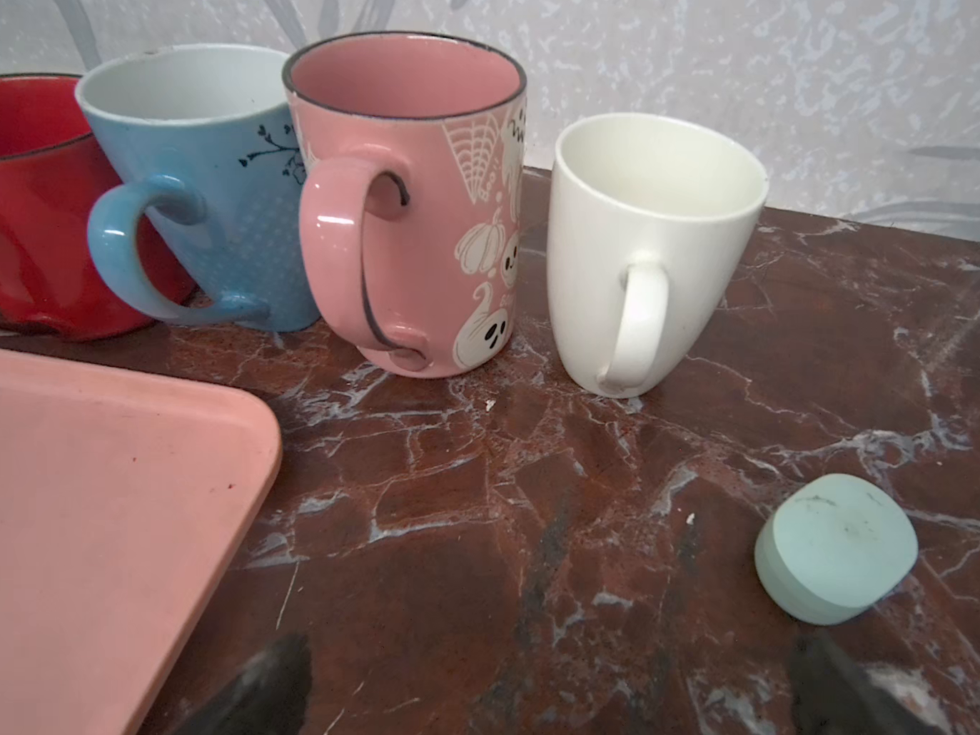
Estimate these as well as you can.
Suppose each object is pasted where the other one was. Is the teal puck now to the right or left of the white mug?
left
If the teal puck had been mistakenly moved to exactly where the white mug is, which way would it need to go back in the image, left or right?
right
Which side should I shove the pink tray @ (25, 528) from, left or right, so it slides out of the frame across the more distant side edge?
left
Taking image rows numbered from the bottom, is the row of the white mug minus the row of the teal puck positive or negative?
positive
